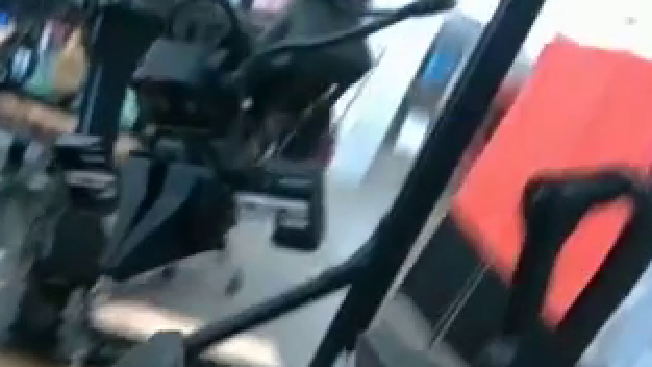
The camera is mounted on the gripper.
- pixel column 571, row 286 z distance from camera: 311.4 cm.
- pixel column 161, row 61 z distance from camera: 41.6 cm.
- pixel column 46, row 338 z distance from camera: 73.8 cm.
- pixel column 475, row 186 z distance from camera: 396.6 cm.
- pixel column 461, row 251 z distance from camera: 377.2 cm.
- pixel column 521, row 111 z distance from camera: 397.4 cm.
